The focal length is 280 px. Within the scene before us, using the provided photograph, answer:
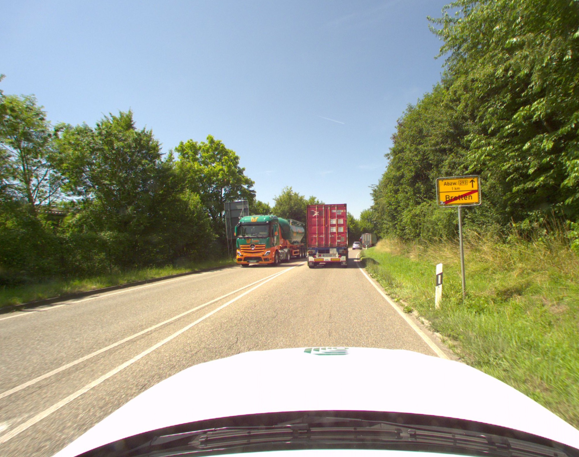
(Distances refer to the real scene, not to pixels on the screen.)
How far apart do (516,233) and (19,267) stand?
16.9 meters

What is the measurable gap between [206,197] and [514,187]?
26.1 metres

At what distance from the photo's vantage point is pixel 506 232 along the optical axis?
8.50m

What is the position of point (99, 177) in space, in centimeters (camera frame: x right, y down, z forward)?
(-1116, -294, 1819)

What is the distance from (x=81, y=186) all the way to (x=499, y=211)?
64.9ft

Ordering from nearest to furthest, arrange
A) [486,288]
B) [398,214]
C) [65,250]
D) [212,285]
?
[486,288] → [212,285] → [65,250] → [398,214]

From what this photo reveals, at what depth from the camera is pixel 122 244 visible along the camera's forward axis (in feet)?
54.0

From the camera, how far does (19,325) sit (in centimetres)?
624

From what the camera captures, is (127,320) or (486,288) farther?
(486,288)

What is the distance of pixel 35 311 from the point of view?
7.51m

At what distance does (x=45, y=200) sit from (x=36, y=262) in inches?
215

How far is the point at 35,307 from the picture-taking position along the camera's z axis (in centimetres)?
805

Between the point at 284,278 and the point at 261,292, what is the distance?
3457 mm

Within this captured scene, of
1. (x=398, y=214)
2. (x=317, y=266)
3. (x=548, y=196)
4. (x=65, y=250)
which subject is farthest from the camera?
(x=398, y=214)

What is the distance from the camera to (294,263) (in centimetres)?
2113

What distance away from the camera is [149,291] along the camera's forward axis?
33.1ft

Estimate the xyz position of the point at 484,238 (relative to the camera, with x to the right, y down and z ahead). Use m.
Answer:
(6.55, 0.31, 8.51)

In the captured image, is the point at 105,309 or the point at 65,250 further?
the point at 65,250

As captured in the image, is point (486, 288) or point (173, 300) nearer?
point (486, 288)

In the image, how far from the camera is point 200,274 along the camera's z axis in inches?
593

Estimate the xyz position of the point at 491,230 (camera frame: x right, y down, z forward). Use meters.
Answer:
(6.81, 0.05, 8.54)

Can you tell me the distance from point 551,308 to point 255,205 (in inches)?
1348

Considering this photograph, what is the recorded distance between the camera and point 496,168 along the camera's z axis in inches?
306
